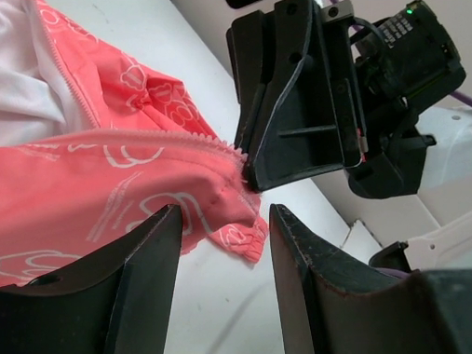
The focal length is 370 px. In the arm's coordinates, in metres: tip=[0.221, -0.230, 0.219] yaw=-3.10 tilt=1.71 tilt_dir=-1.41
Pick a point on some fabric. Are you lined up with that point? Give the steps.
Fabric: at (68, 141)
Going straight down, the gripper lands at: (220, 211)
Offset right in the image: about -0.062 m
Offset up in the image: about 0.030 m
Image right, in the arm's axes = (cos(yaw), sin(yaw)) = (cos(-3.10), sin(-3.10)) = (-0.999, -0.042)
Image up, in the arm's axes = (-sin(yaw), cos(yaw)) = (0.042, -0.999)
Move = offset right * image right + offset up * image up = -0.062 * (-0.999, -0.042) + 0.030 * (0.042, -0.999) = (0.063, -0.027) m
Goal = tip + move = (0.221, -0.230) + (0.063, -0.027) = (0.284, -0.257) m
Distance to move = sqrt(0.063^2 + (-0.027)^2) = 0.069 m
Lined up (within 0.02 m)? 0.069 >= 0.02, so no
